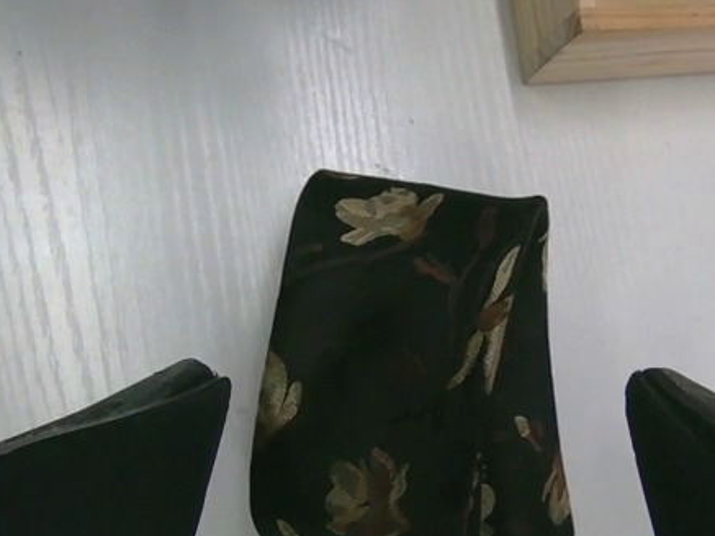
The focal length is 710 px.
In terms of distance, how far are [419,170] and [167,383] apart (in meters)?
0.13

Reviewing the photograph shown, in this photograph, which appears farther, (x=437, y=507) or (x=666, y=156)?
(x=666, y=156)

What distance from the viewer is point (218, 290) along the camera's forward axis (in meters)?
0.23

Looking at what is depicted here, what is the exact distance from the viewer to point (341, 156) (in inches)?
9.24

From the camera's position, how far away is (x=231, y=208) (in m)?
0.23

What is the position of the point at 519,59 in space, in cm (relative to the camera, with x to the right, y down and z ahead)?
(5.7, -7.3, 24.4)

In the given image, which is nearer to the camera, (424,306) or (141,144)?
(424,306)

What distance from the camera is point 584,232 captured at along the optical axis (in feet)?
0.80

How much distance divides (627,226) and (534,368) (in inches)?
2.51

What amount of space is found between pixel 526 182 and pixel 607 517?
4.74 inches

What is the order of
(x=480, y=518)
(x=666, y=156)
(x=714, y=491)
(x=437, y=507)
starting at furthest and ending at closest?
(x=666, y=156), (x=480, y=518), (x=437, y=507), (x=714, y=491)

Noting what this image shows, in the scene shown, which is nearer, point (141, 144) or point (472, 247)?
point (472, 247)

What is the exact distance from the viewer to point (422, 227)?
0.590 feet

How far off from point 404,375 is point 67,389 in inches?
4.39

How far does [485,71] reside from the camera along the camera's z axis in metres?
0.24

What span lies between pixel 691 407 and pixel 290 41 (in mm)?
176

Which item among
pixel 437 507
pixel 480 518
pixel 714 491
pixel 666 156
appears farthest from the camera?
pixel 666 156

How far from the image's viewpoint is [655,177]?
24.7cm

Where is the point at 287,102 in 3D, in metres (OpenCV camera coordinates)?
(-0.022, -0.053, 0.234)

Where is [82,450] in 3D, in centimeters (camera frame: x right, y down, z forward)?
(-3.7, 2.5, 9.8)

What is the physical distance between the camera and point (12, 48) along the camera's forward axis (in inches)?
8.90

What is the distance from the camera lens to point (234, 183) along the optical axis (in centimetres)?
23.0
